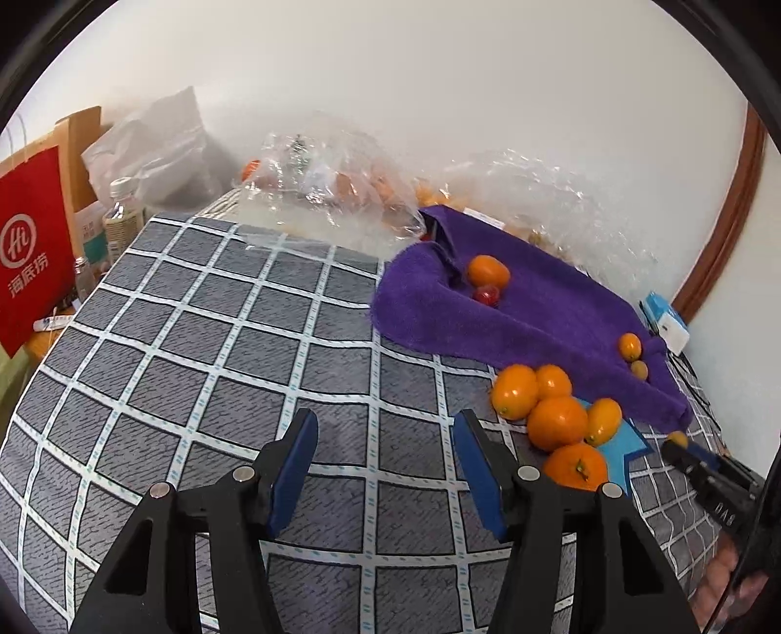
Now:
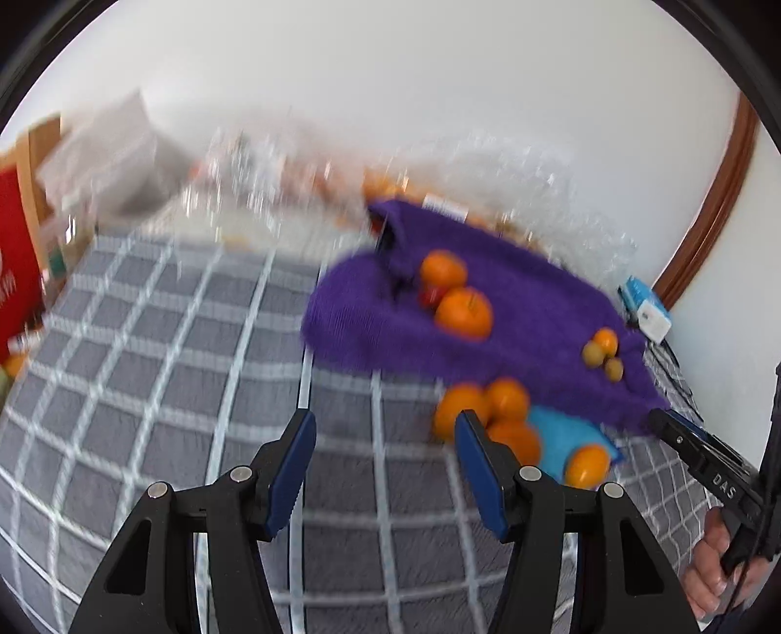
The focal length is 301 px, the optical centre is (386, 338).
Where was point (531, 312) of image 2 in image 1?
[564, 315]
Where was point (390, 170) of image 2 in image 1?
[433, 182]
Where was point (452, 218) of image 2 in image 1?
[492, 225]
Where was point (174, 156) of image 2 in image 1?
[221, 157]
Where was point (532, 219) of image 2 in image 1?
[561, 232]
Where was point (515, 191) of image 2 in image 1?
[545, 206]
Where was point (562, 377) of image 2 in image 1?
[598, 364]
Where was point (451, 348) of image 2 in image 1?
[505, 330]
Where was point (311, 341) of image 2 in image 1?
[380, 316]
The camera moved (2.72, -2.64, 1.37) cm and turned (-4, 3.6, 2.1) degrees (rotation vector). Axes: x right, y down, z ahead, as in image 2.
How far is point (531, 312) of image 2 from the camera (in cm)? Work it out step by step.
Match in image 1: (564, 315)
Lens distortion: too large to triangulate
Depth by eye ≈ 28.8 cm
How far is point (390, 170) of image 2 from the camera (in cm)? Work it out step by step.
Match in image 1: (433, 182)
Lens distortion: too large to triangulate
Depth by eye ≈ 33.3 cm
